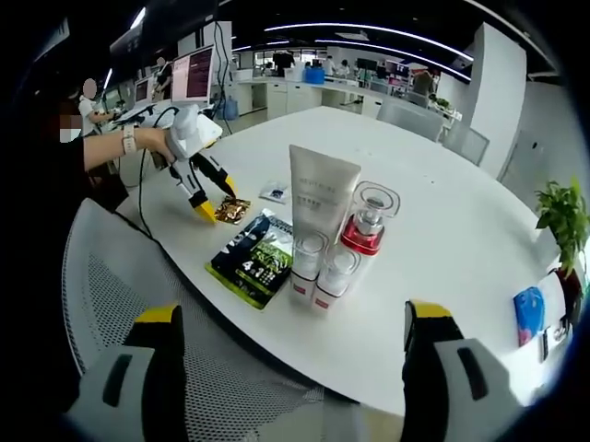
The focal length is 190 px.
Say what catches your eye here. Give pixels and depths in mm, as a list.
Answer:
- green sachet pack (253, 258): 284 mm
- white table (442, 276): 256 mm

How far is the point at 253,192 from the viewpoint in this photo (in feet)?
1.329

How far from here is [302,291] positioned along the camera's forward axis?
0.199 metres

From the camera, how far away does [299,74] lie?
7.495 feet

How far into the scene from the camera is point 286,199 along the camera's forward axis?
389 millimetres

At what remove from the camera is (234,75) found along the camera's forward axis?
2819 mm

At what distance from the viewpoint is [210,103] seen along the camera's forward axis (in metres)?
0.537

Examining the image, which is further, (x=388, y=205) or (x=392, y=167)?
(x=392, y=167)

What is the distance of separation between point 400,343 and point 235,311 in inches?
8.79

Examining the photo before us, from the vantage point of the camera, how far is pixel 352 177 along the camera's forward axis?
13.4 centimetres

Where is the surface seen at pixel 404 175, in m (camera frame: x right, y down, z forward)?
(0.321, -0.131, 0.487)

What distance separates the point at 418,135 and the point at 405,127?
15.0 cm

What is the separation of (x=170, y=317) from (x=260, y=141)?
24.43 inches

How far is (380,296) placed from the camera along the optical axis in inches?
9.52

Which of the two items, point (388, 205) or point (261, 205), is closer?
point (388, 205)

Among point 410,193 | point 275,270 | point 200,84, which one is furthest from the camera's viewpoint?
point 200,84

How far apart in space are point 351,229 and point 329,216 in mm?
22

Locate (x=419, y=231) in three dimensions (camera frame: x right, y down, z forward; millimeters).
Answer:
(255, 22, 332)
